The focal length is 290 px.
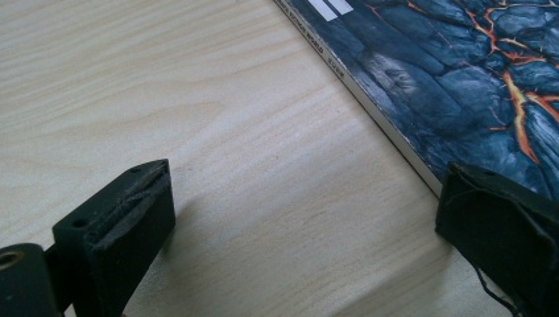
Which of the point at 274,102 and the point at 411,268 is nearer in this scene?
the point at 411,268

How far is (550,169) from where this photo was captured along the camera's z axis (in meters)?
0.099

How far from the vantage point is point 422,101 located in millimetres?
114

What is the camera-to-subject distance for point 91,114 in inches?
4.72

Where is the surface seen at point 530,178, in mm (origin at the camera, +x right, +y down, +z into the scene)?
(87, 7, 98)

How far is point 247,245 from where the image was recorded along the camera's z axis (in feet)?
0.313

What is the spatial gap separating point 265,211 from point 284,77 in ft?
0.202

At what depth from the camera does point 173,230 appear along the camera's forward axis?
0.321 ft

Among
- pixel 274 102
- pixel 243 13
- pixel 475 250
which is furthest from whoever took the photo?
pixel 243 13

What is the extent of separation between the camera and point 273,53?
0.134m

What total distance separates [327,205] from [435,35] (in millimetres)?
95

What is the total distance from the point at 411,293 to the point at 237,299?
0.054 m

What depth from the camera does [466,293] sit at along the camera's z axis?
0.088 meters

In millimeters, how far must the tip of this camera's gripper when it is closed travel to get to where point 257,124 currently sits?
28

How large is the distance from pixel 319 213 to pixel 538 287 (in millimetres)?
57

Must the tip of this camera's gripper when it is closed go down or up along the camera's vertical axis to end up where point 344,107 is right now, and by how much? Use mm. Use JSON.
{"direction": "up", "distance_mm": 29}

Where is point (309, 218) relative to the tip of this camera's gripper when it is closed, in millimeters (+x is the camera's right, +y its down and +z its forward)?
(1, 13, -14)

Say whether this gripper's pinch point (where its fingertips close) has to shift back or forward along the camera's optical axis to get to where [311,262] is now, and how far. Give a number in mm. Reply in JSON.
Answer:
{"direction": "back", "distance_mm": 21}

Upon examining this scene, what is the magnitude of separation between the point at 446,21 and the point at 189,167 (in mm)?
133

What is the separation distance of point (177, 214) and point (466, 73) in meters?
0.129

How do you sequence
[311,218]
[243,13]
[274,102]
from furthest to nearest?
[243,13]
[274,102]
[311,218]

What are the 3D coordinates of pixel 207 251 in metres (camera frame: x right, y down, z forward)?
(-0.024, 0.031, 0.095)

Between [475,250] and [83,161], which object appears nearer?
[475,250]

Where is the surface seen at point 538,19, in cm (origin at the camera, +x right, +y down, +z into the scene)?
(12.1, -6.5, 13.3)

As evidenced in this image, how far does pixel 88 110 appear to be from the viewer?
121mm

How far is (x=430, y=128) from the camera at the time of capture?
10.8 centimetres

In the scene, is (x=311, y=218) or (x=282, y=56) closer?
(x=311, y=218)
